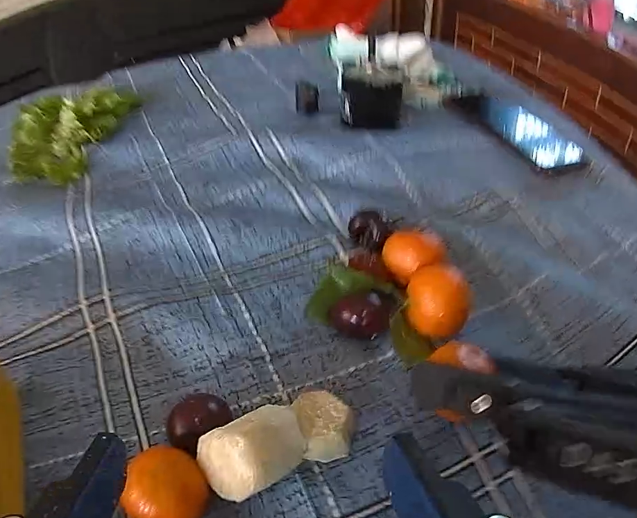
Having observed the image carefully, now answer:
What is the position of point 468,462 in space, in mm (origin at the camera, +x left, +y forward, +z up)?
(-71, 170, -88)

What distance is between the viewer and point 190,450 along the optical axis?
154mm

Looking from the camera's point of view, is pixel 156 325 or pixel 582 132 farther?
pixel 582 132

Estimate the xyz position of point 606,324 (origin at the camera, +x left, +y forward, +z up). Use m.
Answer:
(-0.187, 0.228, -0.033)

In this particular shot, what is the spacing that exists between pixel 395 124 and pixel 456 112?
0.098 m

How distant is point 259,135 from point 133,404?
0.823ft

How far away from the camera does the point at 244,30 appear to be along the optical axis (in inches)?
50.18

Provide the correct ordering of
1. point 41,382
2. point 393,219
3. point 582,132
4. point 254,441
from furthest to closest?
1. point 582,132
2. point 393,219
3. point 41,382
4. point 254,441

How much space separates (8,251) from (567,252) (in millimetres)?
406

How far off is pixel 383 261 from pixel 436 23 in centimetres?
141.7

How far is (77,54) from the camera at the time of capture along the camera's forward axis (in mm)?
1075

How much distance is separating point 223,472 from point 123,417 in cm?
7.0

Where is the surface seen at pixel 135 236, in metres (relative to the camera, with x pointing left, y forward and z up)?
(0.119, 0.263, 0.017)

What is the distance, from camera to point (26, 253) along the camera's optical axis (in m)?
0.250

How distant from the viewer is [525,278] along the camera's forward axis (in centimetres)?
25.2

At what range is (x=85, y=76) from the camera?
1.112 meters

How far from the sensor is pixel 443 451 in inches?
6.80

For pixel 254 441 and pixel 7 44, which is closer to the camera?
pixel 254 441

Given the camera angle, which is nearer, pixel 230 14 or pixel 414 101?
pixel 414 101

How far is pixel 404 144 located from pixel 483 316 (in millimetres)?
170

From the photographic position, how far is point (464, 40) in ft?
3.890

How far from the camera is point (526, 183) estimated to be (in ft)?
1.094

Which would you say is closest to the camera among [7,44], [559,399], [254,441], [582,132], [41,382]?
[559,399]
